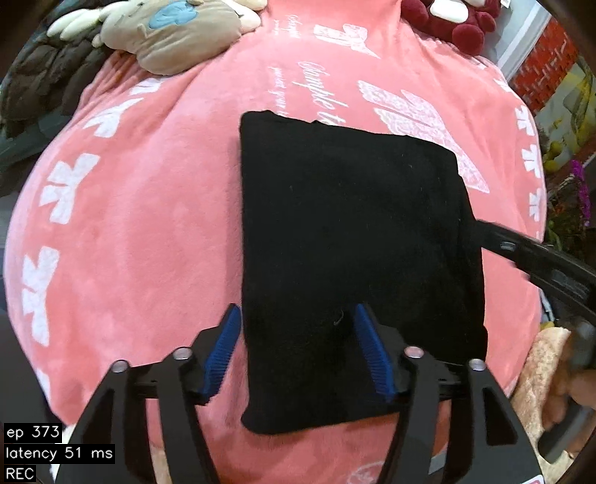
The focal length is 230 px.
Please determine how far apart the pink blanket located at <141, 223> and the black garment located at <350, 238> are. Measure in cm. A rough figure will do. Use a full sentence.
The real-world distance between the pink blanket located at <141, 223> and the black garment located at <350, 238> is approximately 18 cm.
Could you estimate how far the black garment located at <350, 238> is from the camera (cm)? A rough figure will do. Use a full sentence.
The distance from the camera to the black garment located at <350, 238> comes out to 15 cm.
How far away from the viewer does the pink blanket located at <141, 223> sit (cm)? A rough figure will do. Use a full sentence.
The scene depth at the pink blanket located at <141, 223> is 18 cm.
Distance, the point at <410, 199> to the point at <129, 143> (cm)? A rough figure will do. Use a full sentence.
A straight line from the point at <410, 199> to the point at <129, 143> would be 35 cm long.
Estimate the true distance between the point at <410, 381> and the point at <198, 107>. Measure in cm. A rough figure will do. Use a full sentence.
Between the point at <410, 381> and the point at <198, 107>, the distance is 35 cm.
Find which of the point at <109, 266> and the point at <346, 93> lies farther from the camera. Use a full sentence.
When the point at <109, 266> and the point at <346, 93> are compared by camera distance, the farther is the point at <346, 93>.
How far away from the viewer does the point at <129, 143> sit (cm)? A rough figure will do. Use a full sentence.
The distance from the camera to the point at <129, 143> is 23 cm.
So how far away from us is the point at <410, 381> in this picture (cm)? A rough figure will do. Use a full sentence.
Along the camera's viewing axis, the point at <410, 381> is 6 cm out.
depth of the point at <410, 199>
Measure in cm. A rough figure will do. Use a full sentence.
Measured from the camera, the point at <410, 199> is 17 cm away.
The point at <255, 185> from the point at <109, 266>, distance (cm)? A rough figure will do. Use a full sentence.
In the real scene, the point at <255, 185> and the point at <109, 266> are separated by 16 cm, point to point.
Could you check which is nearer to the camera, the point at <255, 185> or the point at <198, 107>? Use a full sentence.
The nearer to the camera, of the point at <255, 185> and the point at <198, 107>, is the point at <255, 185>.
